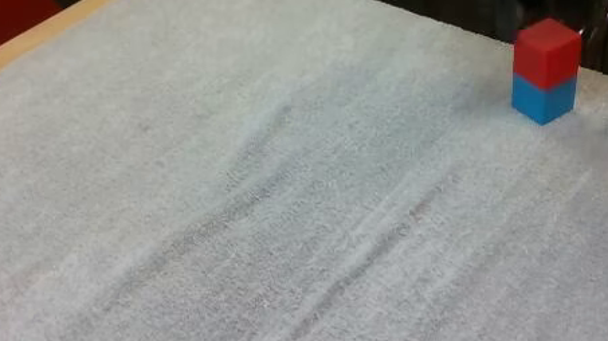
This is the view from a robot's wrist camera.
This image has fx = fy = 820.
If you counted objects on each side of the photo's vertical midline, which side's count, right or left, would leave out the blue cube at (544, 106)?
Options: left | right
Answer: left
If the camera rolled a full turn around its lens axis, which side of the image would the red cube at (546, 59) be on, left or right?
Options: right | left
Answer: right
